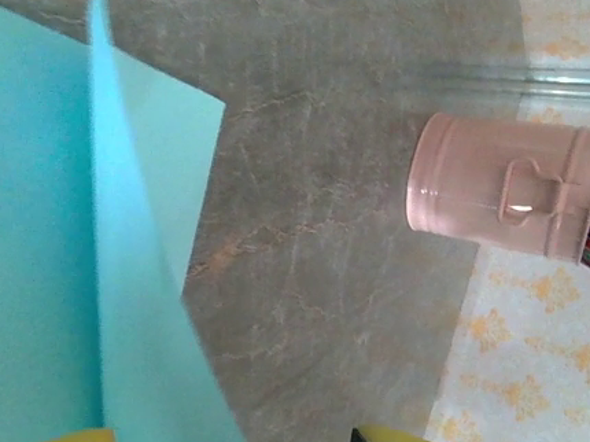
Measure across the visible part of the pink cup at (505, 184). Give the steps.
Real size ≈ 8.4 cm
Endpoints: (493, 244), (518, 121)
Size in the image = √((518 − 493)² + (244 − 121)²) = 126 px
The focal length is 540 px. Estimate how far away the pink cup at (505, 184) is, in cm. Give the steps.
Distance from the camera = focal length × real size / size in the image = 540 × 8.4 / 126 = 36.0 cm
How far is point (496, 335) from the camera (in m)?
0.711
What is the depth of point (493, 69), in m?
0.527
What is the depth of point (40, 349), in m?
0.150
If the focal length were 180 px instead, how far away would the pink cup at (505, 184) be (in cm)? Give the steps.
Distance from the camera = focal length × real size / size in the image = 180 × 8.4 / 126 = 12.0 cm
